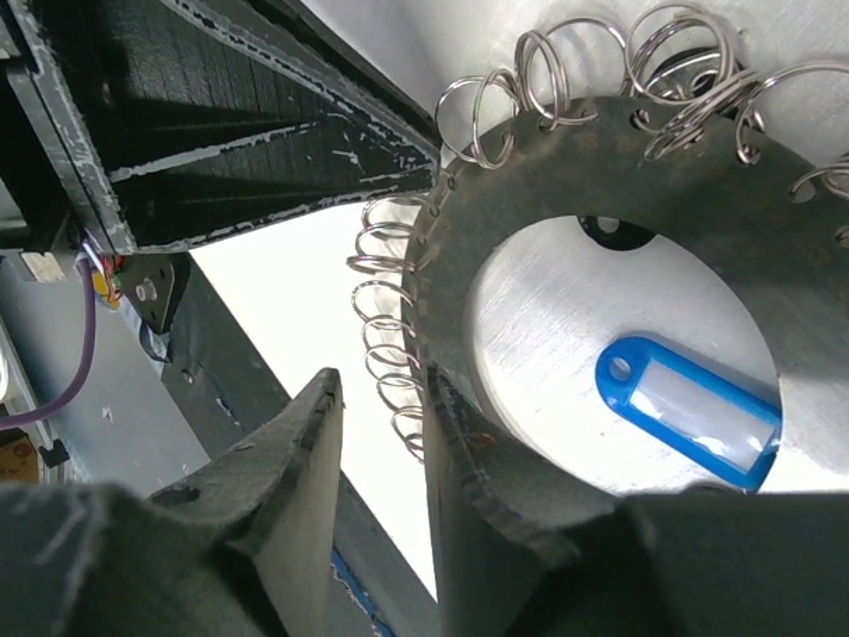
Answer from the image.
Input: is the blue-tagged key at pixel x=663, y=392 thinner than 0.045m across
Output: yes
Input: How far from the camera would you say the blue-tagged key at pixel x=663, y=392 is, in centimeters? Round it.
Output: 14cm or so.
